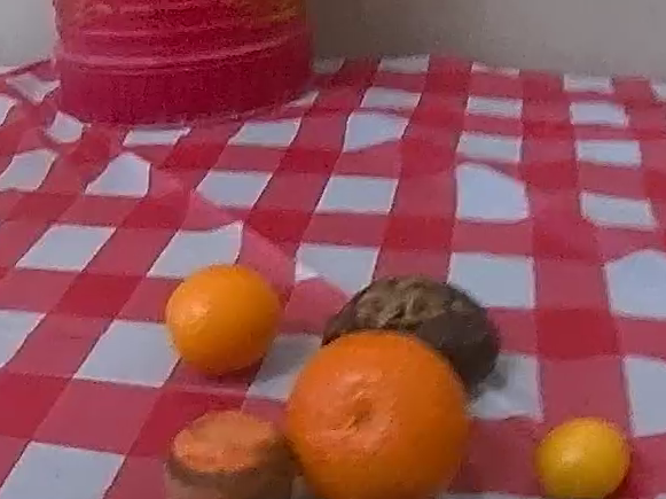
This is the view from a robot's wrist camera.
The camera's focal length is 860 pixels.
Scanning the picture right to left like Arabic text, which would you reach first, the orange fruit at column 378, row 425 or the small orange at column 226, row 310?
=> The orange fruit.
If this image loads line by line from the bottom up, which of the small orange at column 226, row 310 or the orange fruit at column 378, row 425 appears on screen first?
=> The orange fruit.
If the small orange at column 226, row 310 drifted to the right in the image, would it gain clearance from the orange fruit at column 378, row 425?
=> No.
